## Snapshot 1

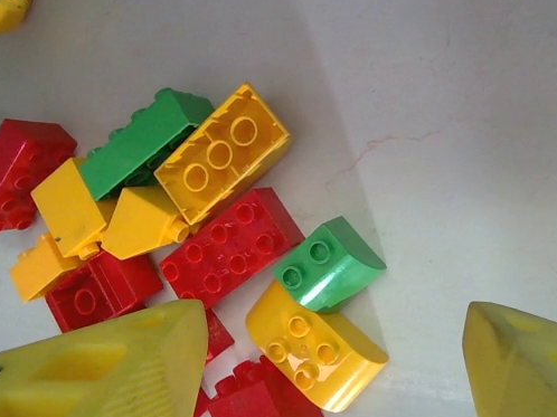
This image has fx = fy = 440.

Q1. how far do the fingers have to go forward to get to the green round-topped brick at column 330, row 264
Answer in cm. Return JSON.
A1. {"estimate_cm": 7.0}

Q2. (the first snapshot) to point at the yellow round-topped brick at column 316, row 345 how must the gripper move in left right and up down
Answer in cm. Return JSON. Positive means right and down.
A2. {"right_cm": -0.8, "down_cm": 8.0}

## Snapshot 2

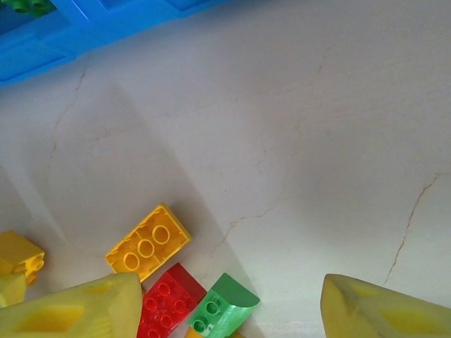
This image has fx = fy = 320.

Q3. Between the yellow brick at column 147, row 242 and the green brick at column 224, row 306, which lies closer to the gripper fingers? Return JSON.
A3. {"estimate": "green brick"}

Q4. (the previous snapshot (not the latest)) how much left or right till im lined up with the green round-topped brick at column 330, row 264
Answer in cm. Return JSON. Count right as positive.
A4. {"right_cm": -0.2}

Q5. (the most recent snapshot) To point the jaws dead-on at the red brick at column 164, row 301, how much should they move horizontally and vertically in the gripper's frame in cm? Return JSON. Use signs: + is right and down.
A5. {"right_cm": -4.5, "down_cm": 10.5}

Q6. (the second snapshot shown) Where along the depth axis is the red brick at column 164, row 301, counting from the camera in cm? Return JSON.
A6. {"estimate_cm": 22.1}

